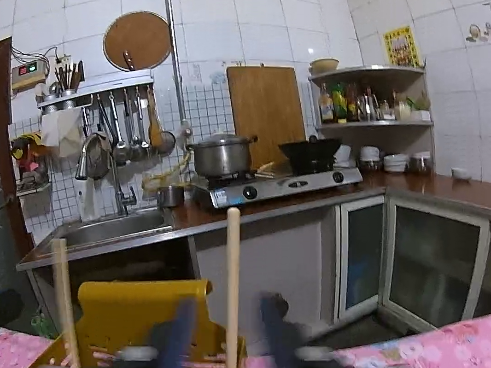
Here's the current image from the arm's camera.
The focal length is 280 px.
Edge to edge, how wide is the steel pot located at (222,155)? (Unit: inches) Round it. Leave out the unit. 9
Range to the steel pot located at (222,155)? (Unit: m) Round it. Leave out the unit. 1.11
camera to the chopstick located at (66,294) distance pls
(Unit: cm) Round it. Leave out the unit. 20
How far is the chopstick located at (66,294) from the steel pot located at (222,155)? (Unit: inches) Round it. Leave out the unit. 39
